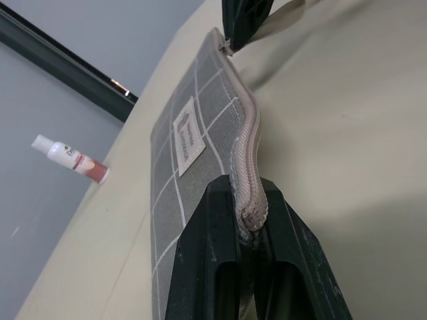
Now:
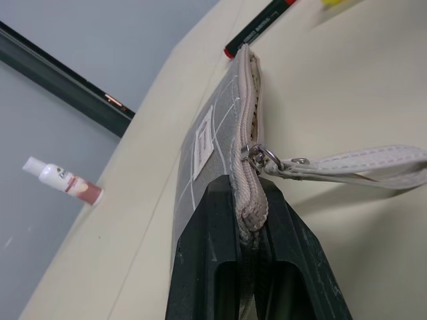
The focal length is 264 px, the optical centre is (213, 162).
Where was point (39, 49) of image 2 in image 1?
[43, 33]
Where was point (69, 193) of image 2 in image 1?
[77, 170]
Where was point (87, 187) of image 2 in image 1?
[93, 165]
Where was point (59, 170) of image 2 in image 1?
[67, 148]
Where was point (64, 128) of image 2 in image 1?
[69, 113]
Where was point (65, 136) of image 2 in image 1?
[70, 121]
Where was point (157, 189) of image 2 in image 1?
hidden
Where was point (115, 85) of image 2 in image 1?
[119, 70]
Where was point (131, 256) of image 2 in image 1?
[138, 219]
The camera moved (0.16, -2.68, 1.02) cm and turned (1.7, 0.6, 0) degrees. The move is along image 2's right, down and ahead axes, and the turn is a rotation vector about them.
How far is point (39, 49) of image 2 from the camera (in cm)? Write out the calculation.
Same point in image 1: (43, 33)
Lens distortion: small
Corrected for the turn = (43, 33) rotated by (-1.7, -0.6, 0) degrees = (41, 42)
Shift in y = 42 - 49 = -7 px, too small to triangulate
Depth: about 74.5 cm
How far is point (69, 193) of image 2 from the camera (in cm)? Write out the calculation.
Same point in image 1: (77, 170)
Lens distortion: small
Corrected for the turn = (77, 170) rotated by (-1.7, -0.6, 0) degrees = (73, 178)
Shift in y = 178 - 193 = -15 px
Pixels from centre = 178 - 162 = 16 px
Depth = (focal length * move down - pixels from centre * move ahead) / shift = (264 * (-2.68) - 16 * 1.02) / (-15) = (-707.52 - 16.32) / (-15) = -723.84 / (-15) = 48.3 cm
